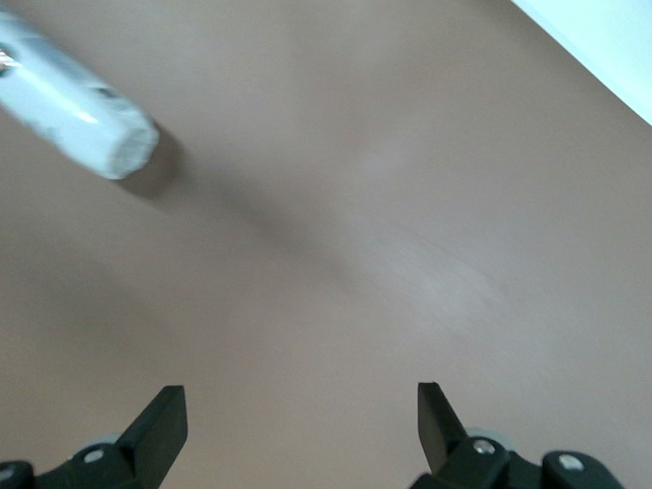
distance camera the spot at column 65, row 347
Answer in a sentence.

Seen from the camera, the spot at column 65, row 347 lies at a depth of 410 mm.

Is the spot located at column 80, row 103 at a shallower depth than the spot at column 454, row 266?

yes

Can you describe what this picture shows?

Two black gripper fingers reach in from the bottom over a plain beige-brown surface, with a shiny pale bluish cylindrical object at the upper left and a pale mint-coloured shape cut off at the upper right.

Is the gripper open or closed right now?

It's open.

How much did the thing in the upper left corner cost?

Can't tell from the photo.

